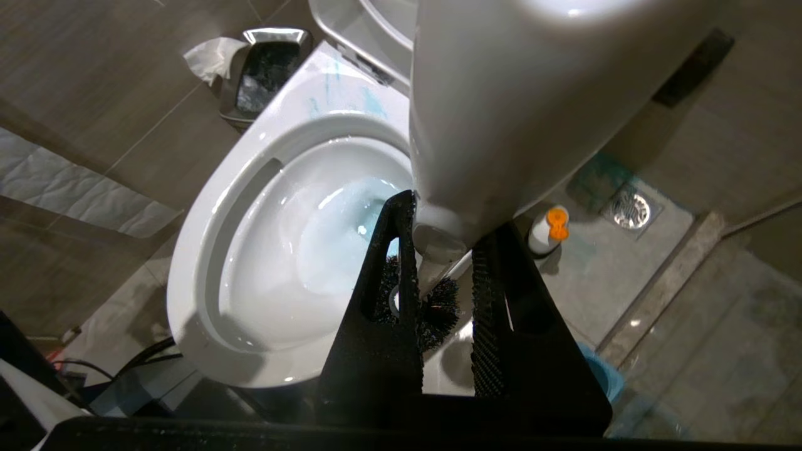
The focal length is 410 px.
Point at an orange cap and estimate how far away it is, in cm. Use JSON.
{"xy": [555, 217], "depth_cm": 64.4}
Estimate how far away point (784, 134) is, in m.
0.571
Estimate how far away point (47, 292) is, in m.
0.904
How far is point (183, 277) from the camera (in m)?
0.565
